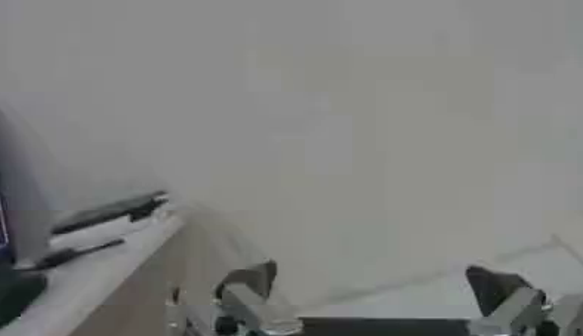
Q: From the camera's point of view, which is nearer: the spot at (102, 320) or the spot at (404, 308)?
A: spot at (404, 308)
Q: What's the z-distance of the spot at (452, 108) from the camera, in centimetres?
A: 64.9
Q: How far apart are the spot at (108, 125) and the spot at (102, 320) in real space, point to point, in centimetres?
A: 33.1
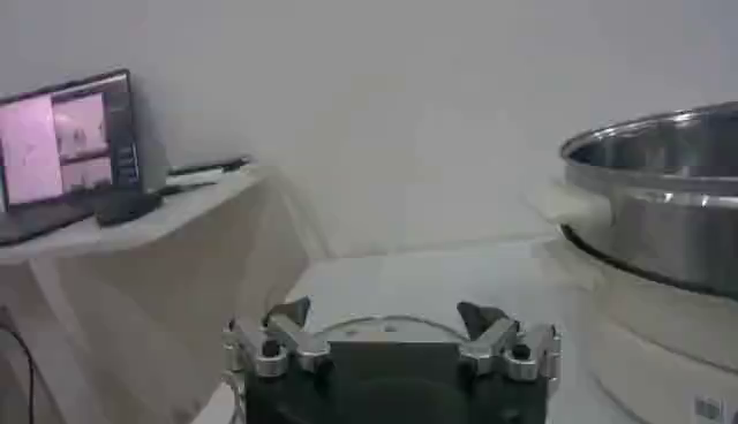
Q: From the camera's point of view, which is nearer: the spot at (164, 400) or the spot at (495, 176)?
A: spot at (495, 176)
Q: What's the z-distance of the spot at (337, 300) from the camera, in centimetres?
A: 65.1
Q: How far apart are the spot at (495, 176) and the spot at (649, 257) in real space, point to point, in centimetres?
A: 44.7
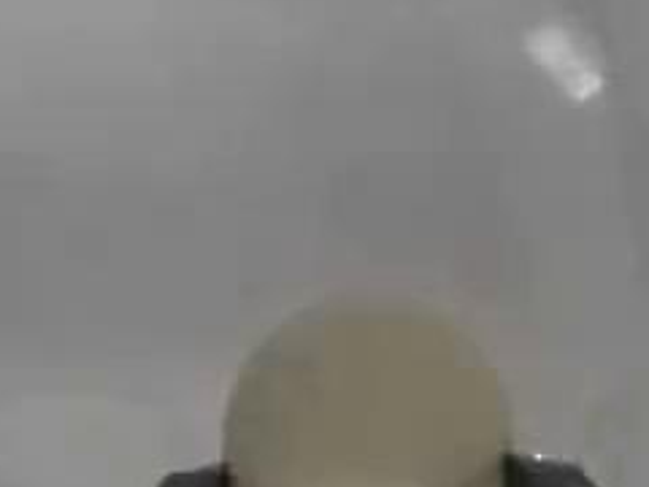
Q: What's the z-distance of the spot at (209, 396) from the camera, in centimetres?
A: 30.4
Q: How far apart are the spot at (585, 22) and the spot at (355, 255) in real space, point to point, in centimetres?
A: 12.9
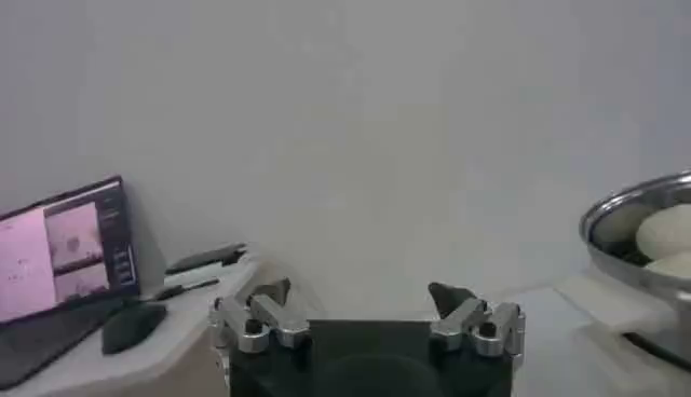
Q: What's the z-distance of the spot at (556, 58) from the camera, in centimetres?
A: 59.2
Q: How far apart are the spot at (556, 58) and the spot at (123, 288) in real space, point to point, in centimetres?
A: 91.7
